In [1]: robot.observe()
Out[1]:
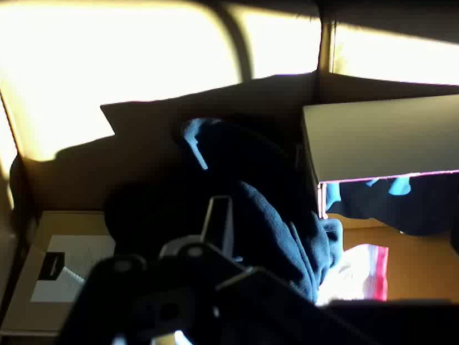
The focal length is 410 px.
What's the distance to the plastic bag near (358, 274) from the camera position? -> 629 millimetres
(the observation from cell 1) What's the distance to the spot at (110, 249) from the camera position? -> 805 millimetres
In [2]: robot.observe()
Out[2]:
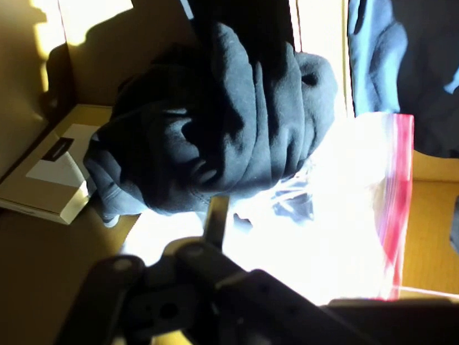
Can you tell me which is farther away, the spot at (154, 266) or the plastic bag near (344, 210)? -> the plastic bag near (344, 210)
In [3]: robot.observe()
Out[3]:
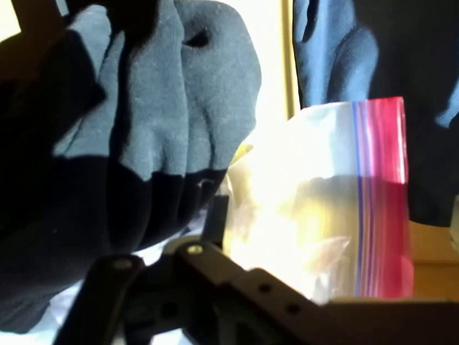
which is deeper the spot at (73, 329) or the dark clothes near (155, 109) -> the dark clothes near (155, 109)
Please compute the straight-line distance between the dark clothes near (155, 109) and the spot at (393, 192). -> 113 millimetres
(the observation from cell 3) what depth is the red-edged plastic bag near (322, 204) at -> 184 millimetres
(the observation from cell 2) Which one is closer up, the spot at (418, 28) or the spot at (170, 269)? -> the spot at (170, 269)
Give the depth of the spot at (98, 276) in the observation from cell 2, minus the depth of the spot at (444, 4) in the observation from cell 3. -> -212 millimetres
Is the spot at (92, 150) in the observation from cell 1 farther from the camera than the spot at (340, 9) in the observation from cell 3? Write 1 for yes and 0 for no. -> 1
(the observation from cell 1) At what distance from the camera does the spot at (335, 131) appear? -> 672 millimetres
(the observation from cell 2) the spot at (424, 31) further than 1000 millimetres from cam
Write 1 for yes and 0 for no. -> 0
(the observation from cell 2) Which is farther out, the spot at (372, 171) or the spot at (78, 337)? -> the spot at (372, 171)
